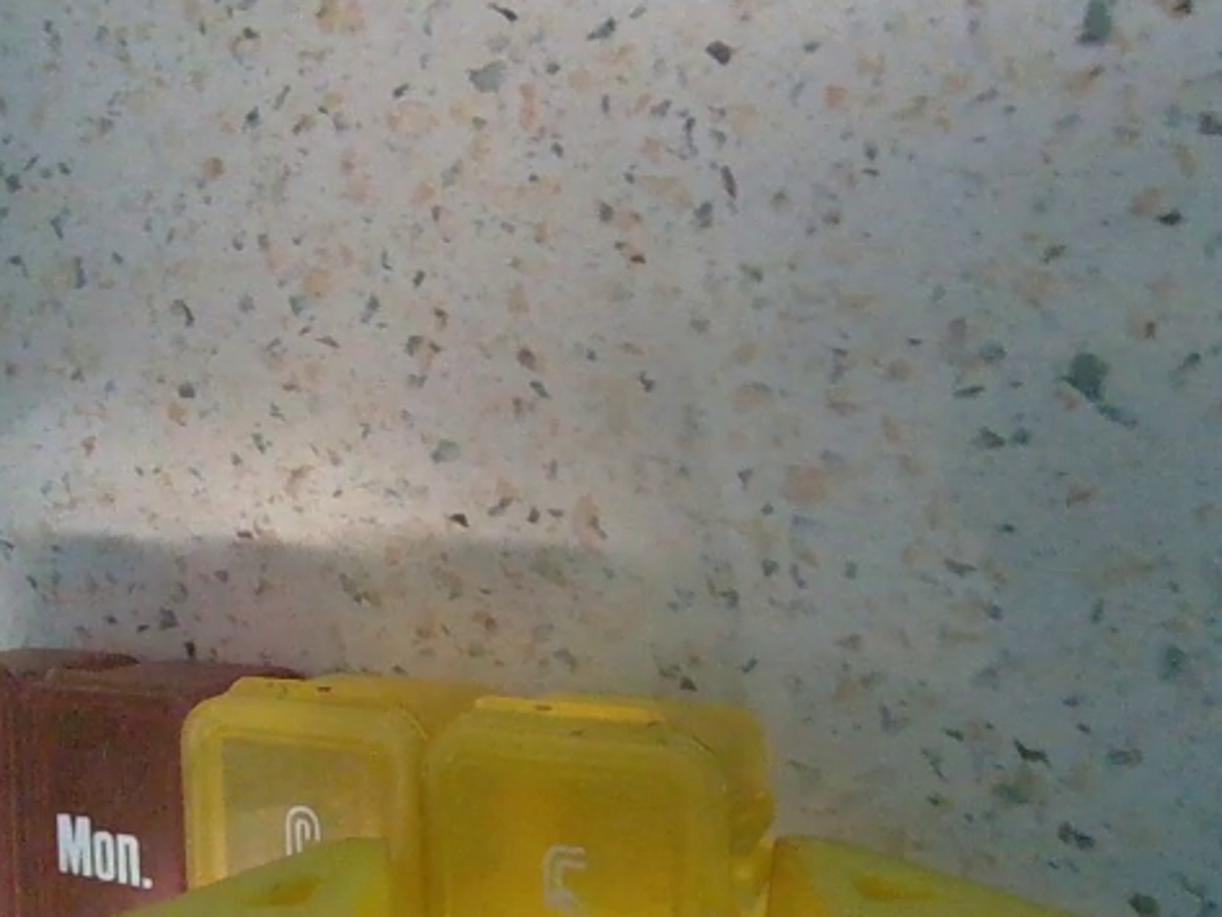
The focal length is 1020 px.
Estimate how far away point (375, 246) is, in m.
0.123
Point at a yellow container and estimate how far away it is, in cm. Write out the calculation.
Position in the image: (595, 825)
Endpoints: (430, 912), (764, 908)
Span in the image = √((764 − 430)² + (912 − 908)²) = 334 px
Physical span ≈ 3.1 cm
Depth = focal length × physical span ÷ span in the image = 1020 × 3.1 ÷ 334 = 9.5 cm
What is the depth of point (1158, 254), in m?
0.087
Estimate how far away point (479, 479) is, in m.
0.118
